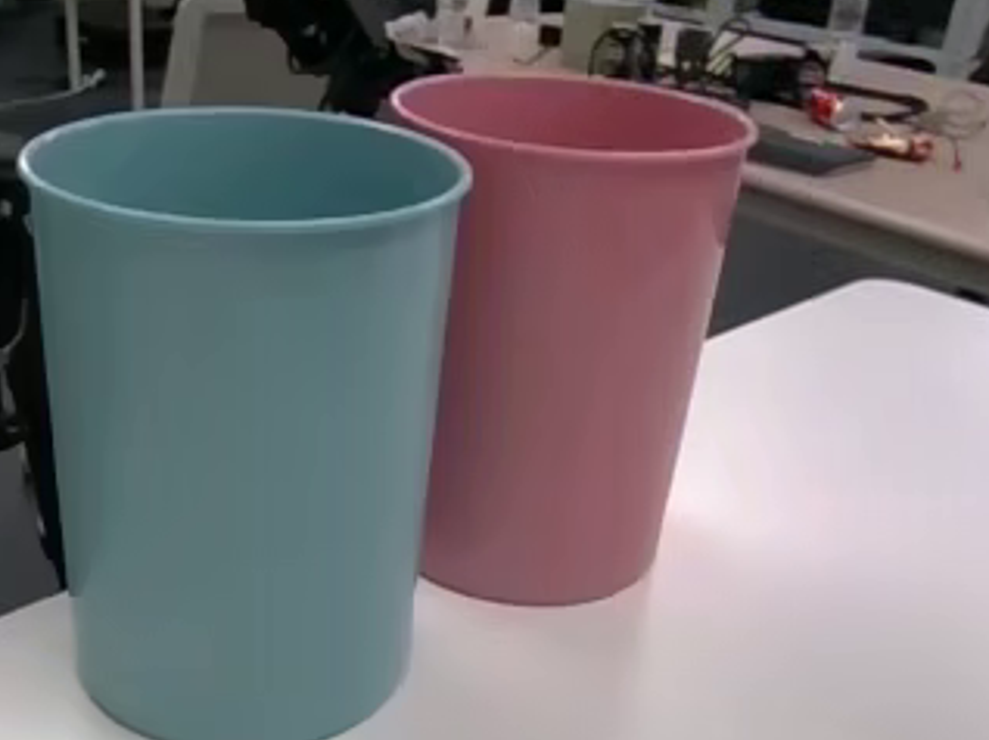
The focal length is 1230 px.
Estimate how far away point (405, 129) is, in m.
0.53
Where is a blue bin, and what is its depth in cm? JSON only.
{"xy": [241, 368], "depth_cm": 40.6}
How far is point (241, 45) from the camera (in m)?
1.89
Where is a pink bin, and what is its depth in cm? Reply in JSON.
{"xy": [589, 259], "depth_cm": 50.6}
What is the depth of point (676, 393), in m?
0.57
